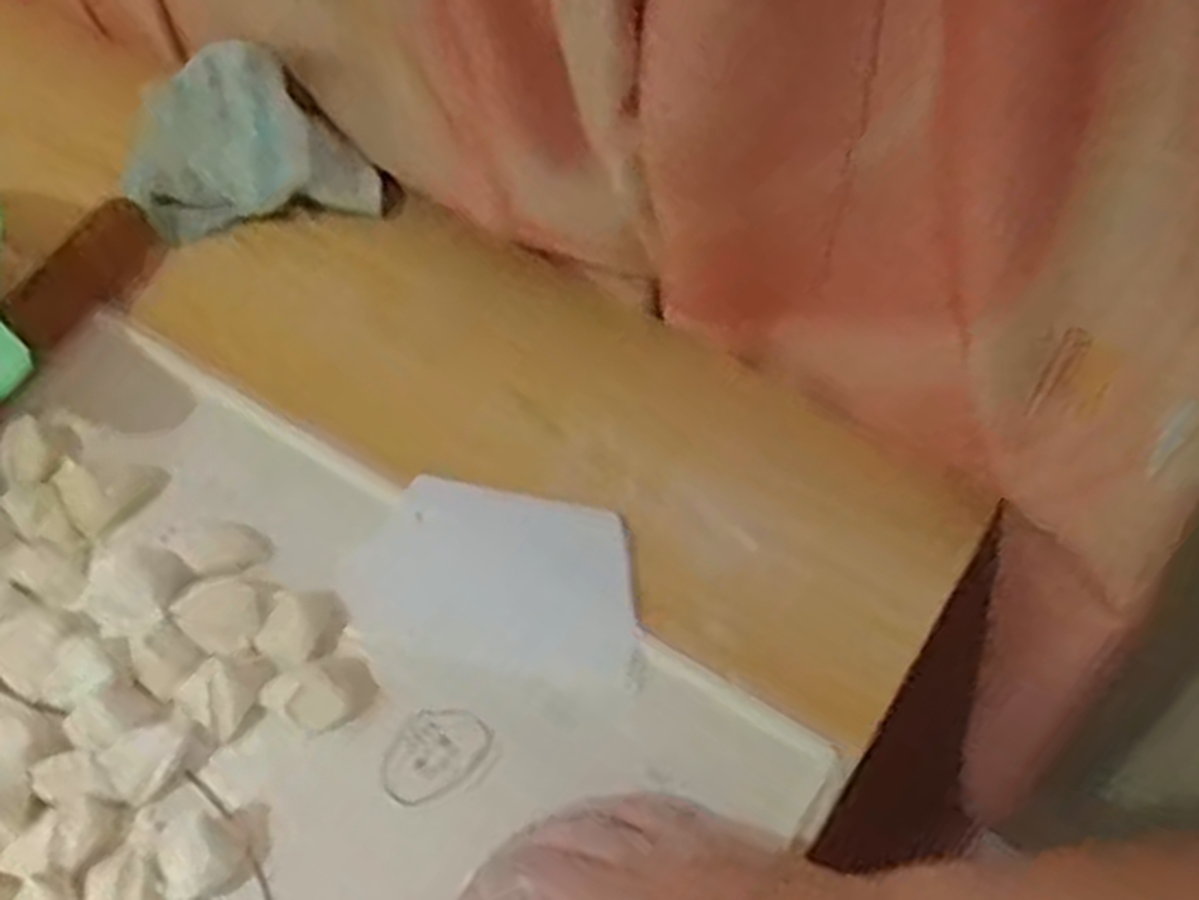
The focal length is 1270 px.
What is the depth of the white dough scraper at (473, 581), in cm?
52.3
